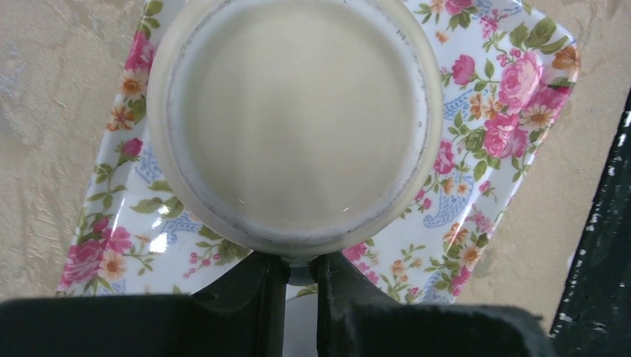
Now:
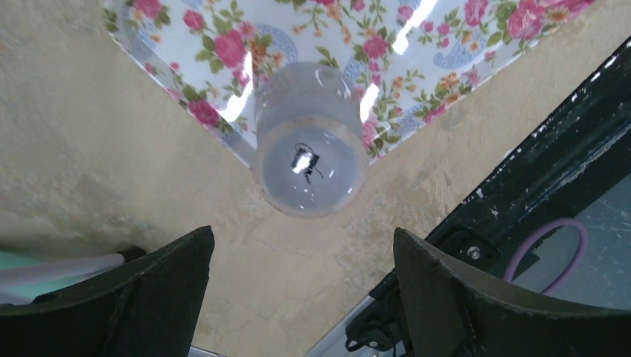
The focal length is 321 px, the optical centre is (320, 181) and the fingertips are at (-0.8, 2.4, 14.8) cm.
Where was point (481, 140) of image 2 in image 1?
[529, 265]
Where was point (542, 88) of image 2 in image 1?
[566, 181]
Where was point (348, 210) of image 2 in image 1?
out of view
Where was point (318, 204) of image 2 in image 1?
out of view
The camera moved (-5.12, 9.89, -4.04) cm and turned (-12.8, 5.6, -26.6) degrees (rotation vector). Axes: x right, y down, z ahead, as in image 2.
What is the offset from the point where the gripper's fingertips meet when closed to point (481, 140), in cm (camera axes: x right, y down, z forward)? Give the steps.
Match in image 1: (529, 265)
Lens distortion: small
With the camera's turn undone = (529, 265) rotated by (12.8, -5.6, 26.6) degrees = (440, 260)
Shift in y = 260 - 140 = 120 px
Pixels from centre = 260 - 181 = 79 px
Depth = (focal length · move down - pixels from centre · move ahead) / shift = (321 · 9.89 - 79 · (-4.04)) / 120 = (3174.69 - (-319.16)) / 120 = 3493.85 / 120 = 29.1 cm
Right of the camera = (x - centre x) · depth / focal length = (481 - 320) · 29.1 / 321 = 14.6 cm
Down from the camera = (y - centre y) · depth / focal length = (140 - 181) · 29.1 / 321 = -3.7 cm
From the fingertips = (right, down, depth) - fingertips = (14.6, -3.7, 29.1) - (-0.8, 2.4, 14.8) = (15.4, -6.1, 14.3) cm
If I closed now, would that point be between the fingertips? no
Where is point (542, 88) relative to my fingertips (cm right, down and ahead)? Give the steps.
Match in image 1: (566, 181)
Lens distortion: small
With the camera's turn undone = (566, 181) rotated by (12.8, -5.6, 26.6) degrees = (510, 210)
Shift in y = 210 - 88 = 122 px
Pixels from centre = 210 - 181 = 29 px
Depth = (focal length · move down - pixels from centre · move ahead) / shift = (321 · 9.89 - 29 · (-4.04)) / 122 = (3174.69 - (-117.16)) / 122 = 3291.85 / 122 = 27.0 cm
Right of the camera ≈ 18.9 cm
Down from the camera ≈ -7.9 cm
From the fingertips = (right, down, depth) - fingertips = (18.9, -7.9, 27.0) - (-0.8, 2.4, 14.8) = (19.7, -10.3, 12.2) cm
If I closed now, would that point be between the fingertips? no
